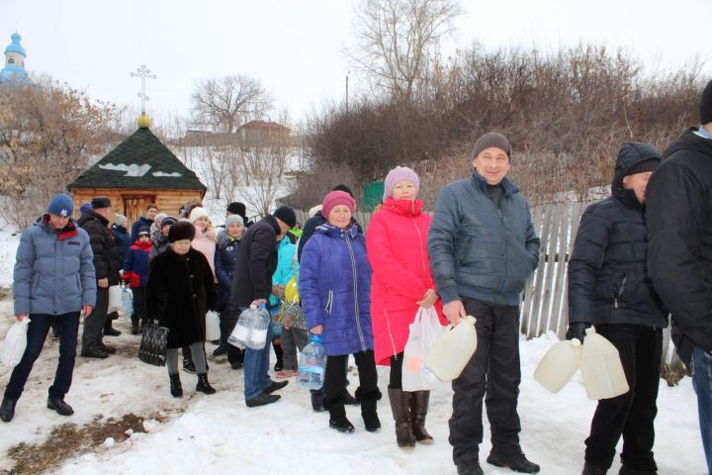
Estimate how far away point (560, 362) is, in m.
2.738
